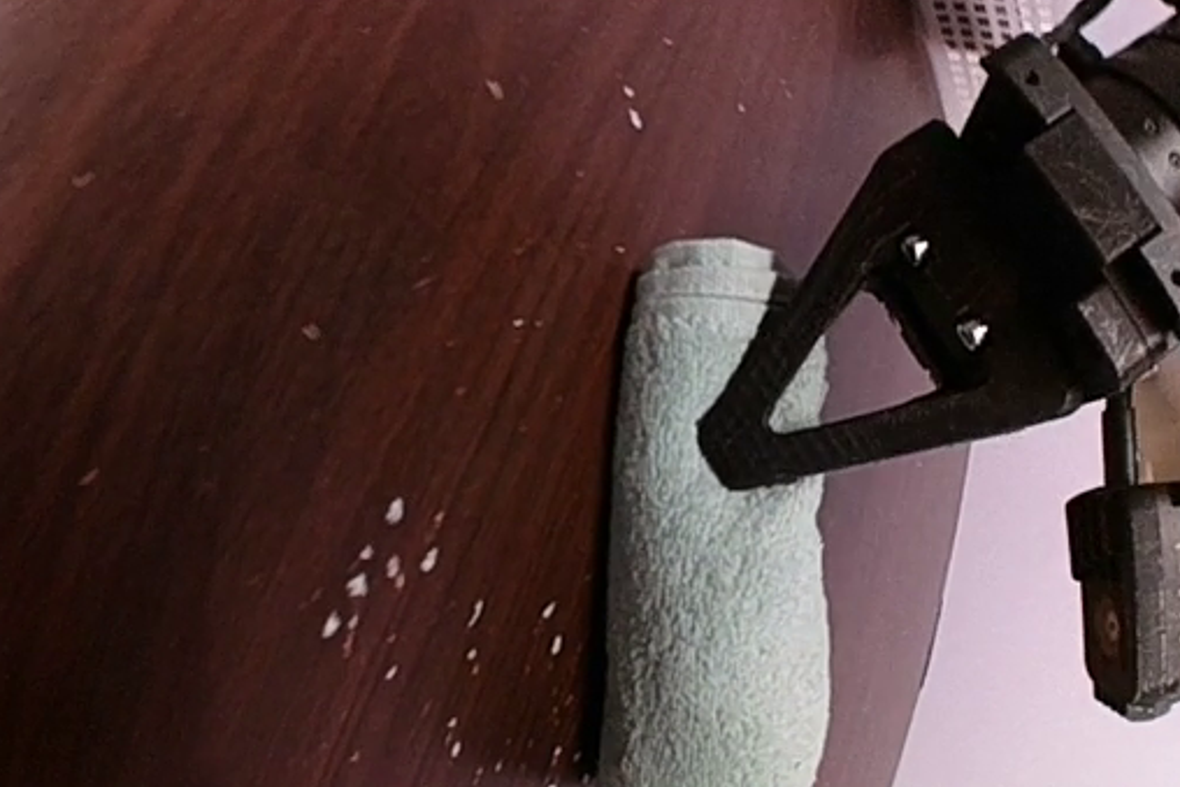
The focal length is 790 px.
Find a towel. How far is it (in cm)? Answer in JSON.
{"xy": [716, 600], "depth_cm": 16.5}
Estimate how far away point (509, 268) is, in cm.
15.5
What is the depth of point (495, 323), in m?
0.15
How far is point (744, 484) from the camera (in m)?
0.17
